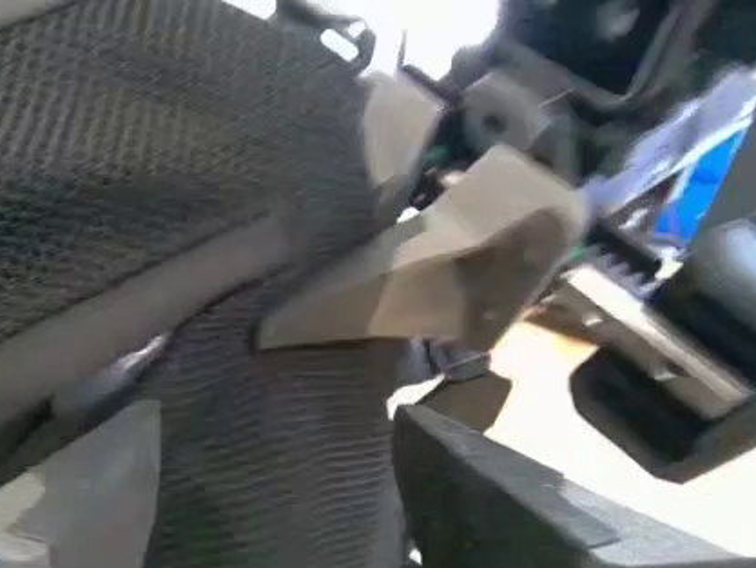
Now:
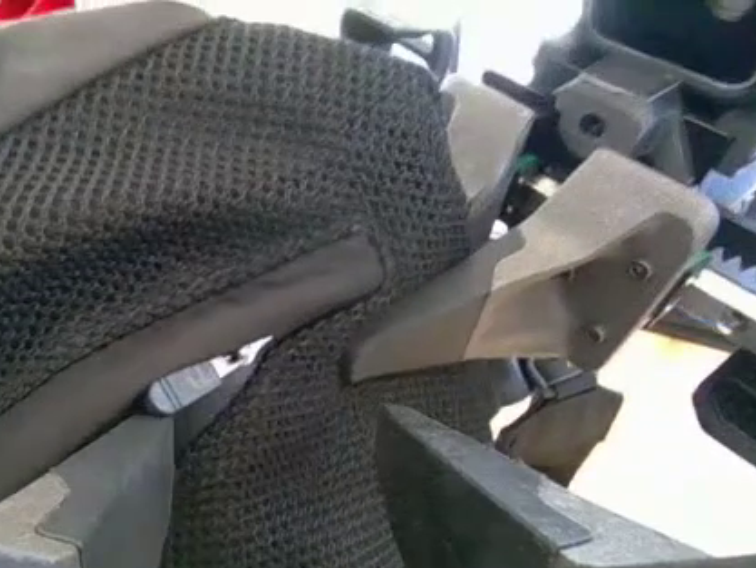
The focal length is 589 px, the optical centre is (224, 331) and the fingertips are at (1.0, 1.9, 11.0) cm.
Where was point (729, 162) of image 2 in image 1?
[606, 167]
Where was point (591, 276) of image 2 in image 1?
[484, 264]
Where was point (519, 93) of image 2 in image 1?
[433, 87]
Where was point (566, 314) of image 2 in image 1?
[462, 299]
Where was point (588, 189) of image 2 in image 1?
[483, 182]
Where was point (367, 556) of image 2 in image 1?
[268, 516]
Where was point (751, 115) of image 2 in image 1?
[626, 126]
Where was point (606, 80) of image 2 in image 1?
[511, 82]
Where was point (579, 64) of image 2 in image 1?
[490, 63]
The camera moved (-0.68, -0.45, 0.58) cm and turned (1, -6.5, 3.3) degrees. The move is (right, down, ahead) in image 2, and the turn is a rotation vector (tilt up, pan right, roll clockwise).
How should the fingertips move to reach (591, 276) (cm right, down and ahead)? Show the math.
Match in image 1: (484, 264)
Lens distortion: too large to triangulate
Depth: about 14.0 cm
Right of the camera = (x - centre x) * depth / focal length = (591 - 224) * 14.0 / 589 = 8.7 cm
Down from the camera = (y - centre y) * depth / focal length = (276 - 331) * 14.0 / 589 = -1.3 cm
Offset = (right, down, depth) - fingertips = (8.7, -1.3, 14.0) - (1.0, 1.9, 11.0) = (7.7, -3.2, 3.0) cm
Between the fingers? no
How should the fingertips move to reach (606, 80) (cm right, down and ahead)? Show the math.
Match in image 1: (511, 82)
Lens distortion: small, but there's too little parallax to triangulate reliably
Depth: about 15.8 cm
Right of the camera: about 10.4 cm
Down from the camera: about -6.8 cm
Offset = (right, down, depth) - fingertips = (10.4, -6.8, 15.8) - (1.0, 1.9, 11.0) = (9.4, -8.7, 4.8) cm
Between the fingers? no
